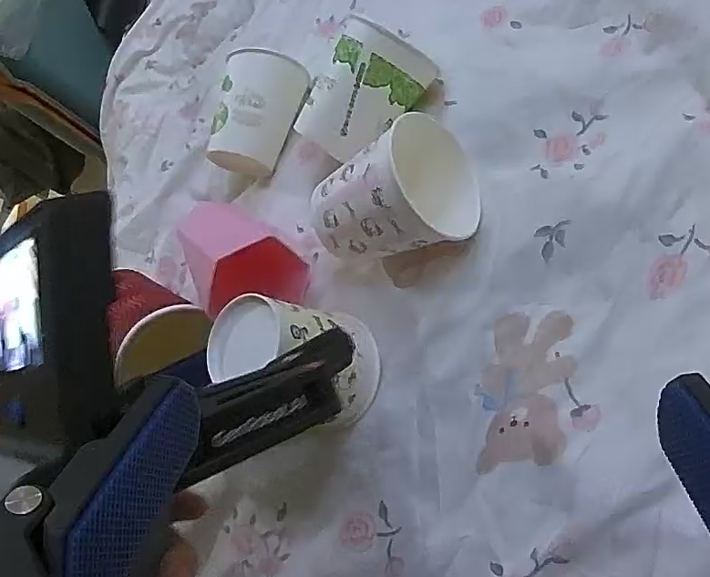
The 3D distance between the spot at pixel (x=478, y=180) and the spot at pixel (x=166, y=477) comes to 9.7 in.
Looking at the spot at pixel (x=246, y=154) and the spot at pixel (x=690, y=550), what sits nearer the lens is the spot at pixel (x=690, y=550).
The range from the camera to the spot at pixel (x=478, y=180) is 12.0 in.
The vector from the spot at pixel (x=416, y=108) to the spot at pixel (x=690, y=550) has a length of 11.6 in.
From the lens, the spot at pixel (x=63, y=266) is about 6.2 in away.
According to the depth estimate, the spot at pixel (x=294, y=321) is 10.6 in from the camera.
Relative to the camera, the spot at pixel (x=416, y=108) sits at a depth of 13.6 in.
